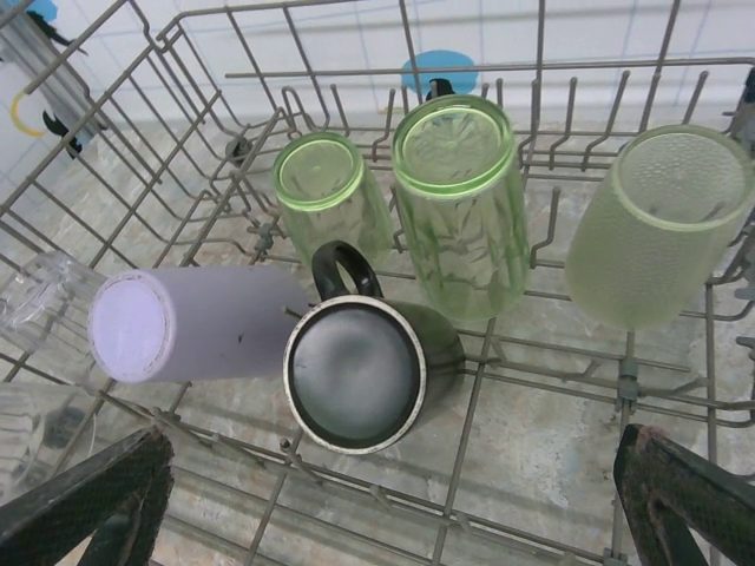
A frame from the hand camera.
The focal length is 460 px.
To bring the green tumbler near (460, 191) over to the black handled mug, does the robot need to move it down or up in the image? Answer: down
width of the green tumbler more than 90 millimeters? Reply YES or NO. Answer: NO
